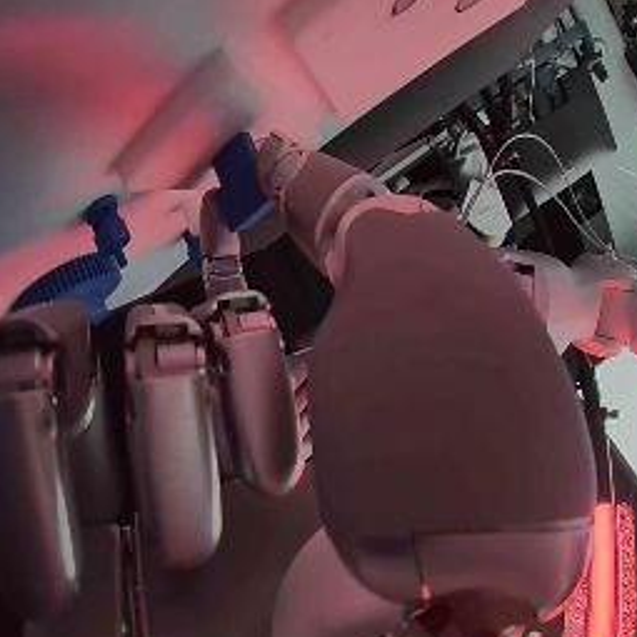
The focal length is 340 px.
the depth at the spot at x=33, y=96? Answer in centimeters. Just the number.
4.9
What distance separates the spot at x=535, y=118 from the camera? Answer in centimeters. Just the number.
108.6
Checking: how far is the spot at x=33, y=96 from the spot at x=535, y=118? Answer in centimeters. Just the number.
151.1
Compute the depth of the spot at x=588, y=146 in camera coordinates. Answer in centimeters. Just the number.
103.0
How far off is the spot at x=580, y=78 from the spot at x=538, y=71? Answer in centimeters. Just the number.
19.1
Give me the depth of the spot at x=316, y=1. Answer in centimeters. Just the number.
7.8
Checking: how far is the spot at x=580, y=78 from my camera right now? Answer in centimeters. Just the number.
96.8
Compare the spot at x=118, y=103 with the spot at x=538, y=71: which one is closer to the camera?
spot at x=118, y=103
